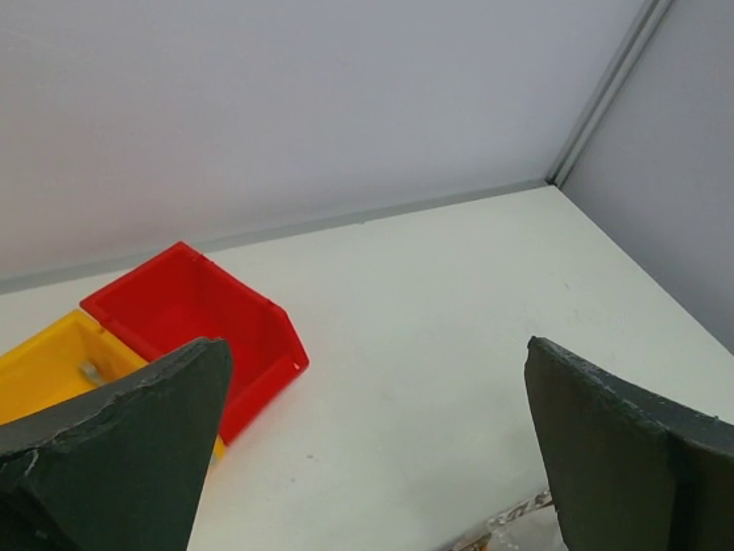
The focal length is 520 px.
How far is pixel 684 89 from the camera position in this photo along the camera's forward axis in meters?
0.749

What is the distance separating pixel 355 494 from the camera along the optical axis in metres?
0.479

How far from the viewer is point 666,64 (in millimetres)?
762

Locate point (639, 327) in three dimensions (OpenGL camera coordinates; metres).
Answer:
(0.382, -0.073, -0.719)

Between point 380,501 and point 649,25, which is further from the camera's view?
point 649,25

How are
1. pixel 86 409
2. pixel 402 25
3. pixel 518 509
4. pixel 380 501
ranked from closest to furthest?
1. pixel 86 409
2. pixel 518 509
3. pixel 380 501
4. pixel 402 25

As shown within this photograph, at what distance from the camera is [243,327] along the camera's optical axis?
54.4cm

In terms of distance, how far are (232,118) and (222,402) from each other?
486 mm

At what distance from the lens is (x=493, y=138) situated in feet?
2.677

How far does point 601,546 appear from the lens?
9.5 cm

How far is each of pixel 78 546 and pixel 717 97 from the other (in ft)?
2.875

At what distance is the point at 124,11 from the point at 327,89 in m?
0.226

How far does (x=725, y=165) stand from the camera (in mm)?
722

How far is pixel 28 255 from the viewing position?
0.571 meters

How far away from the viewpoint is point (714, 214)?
29.41 inches

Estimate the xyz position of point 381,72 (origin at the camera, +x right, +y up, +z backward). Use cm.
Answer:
(1.7, 24.1, -62.3)

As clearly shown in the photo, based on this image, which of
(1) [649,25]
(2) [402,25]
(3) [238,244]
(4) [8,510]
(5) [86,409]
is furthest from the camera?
(1) [649,25]

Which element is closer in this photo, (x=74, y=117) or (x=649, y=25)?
(x=74, y=117)

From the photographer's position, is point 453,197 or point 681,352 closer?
point 681,352

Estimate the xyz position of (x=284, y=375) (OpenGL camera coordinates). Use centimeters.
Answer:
(-8.0, -9.7, -50.8)

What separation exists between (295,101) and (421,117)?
19.3cm

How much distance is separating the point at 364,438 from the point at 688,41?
27.81 inches

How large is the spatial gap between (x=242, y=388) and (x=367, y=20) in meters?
0.411
